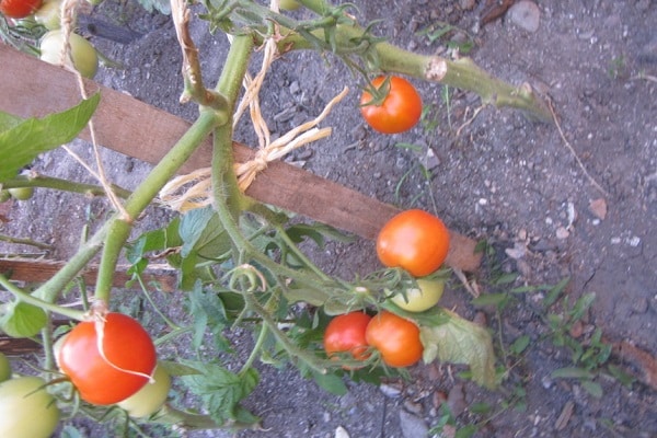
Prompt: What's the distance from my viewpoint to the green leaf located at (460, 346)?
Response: I'd say 0.729 m.

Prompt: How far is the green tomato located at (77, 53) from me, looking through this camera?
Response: 0.715 m, roughly.

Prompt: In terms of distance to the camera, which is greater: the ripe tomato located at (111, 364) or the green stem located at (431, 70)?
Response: I think the green stem.

